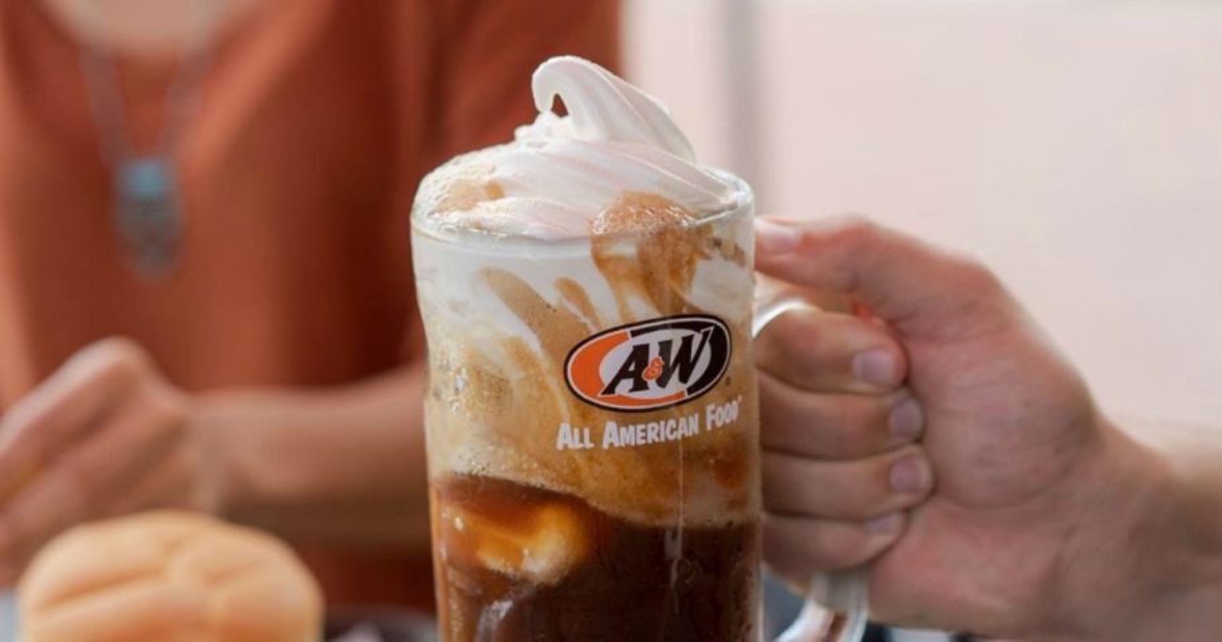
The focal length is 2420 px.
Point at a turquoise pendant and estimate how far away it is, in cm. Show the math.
Location: (149, 215)
Endpoints: (142, 157), (156, 279)
Span in pixels = sqrt((156 - 142)^2 + (279 - 157)^2) = 123 px
Real span: about 6.0 cm
Depth = focal length * real span / span in pixels = 2420 * 6.0 / 123 = 118.0 cm
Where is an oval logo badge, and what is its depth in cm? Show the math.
Location: (650, 363)
Endpoints: (566, 379), (729, 347)
Span in pixels = sqrt((729 - 566)^2 + (379 - 347)^2) = 166 px
Real span: about 4.1 cm
Depth = focal length * real span / span in pixels = 2420 * 4.1 / 166 = 59.8 cm
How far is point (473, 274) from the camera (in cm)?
59.9
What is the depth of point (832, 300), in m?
0.706
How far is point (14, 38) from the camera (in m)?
1.190
